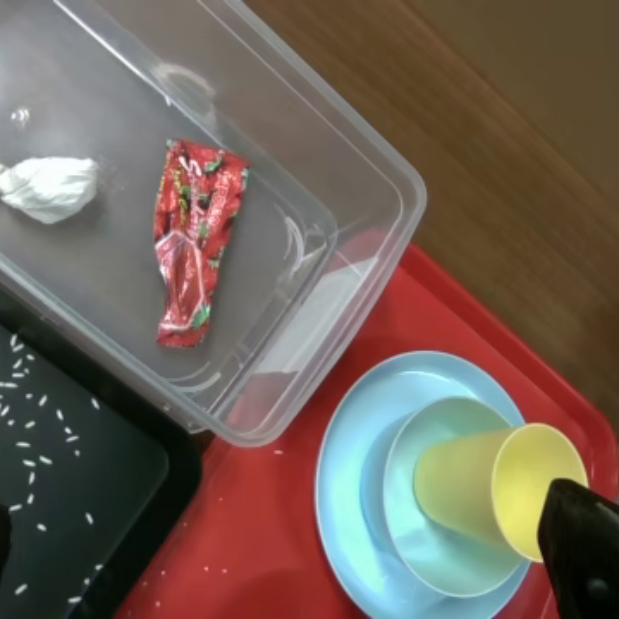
[request] Would moving the gripper 0.1 metres in its pointing direction leave it still before the black tray at pixel 129,482? True or false?
[reply] true
[request] Side offset from my fingertips to the black tray at pixel 129,482? Answer in a sentence.
[reply] The horizontal offset in the image from the tool tip to the black tray at pixel 129,482 is 0.082 metres left.
[request] How far should I advance the hand so its fingertips are level with the red wrapper at pixel 202,183? Answer in a sentence.
[reply] Looking down the gripper's axis, the fingertips are behind the red wrapper at pixel 202,183 by 0.290 metres.
[request] my fingertips and the red tray at pixel 241,566, less than 0.62 metres apart? True or false?
[reply] true
[request] On which side, left or right, of the fingers is the red wrapper at pixel 202,183? Answer in a sentence.
[reply] To reach the red wrapper at pixel 202,183, the hand has to go left.
